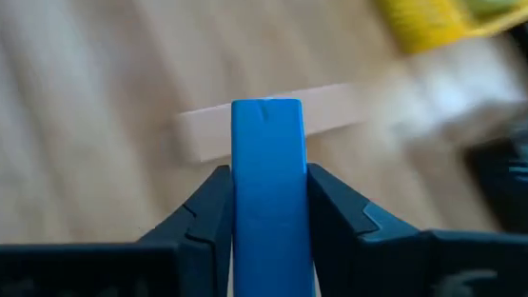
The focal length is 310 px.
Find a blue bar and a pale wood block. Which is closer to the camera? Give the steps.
Blue bar: pixel (272, 253), depth: about 8.2 cm
Pale wood block: pixel (331, 103), depth: about 22.5 cm
Compare the depths: 8.2 < 22.5
Answer: blue bar
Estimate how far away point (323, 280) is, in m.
0.07
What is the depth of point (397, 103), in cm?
24.2
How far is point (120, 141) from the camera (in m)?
0.18
